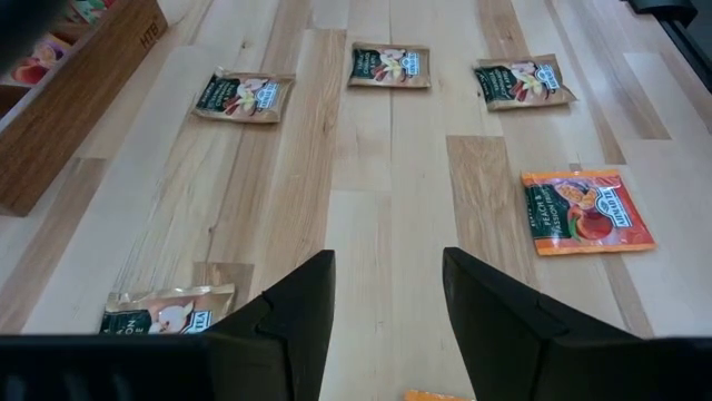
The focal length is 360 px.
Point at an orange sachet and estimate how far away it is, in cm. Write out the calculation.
Location: (584, 217)
Edge pixels: (528, 214), (635, 208)
Size in the image = √((635 − 528)² + (214 − 208)²) = 107 px
Real size ≈ 7.3 cm
Depth = focal length × real size / size in the image = 360 × 7.3 / 107 = 24.6 cm
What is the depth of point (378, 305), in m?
0.214
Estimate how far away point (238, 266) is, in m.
0.230
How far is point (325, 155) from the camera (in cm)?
27.9
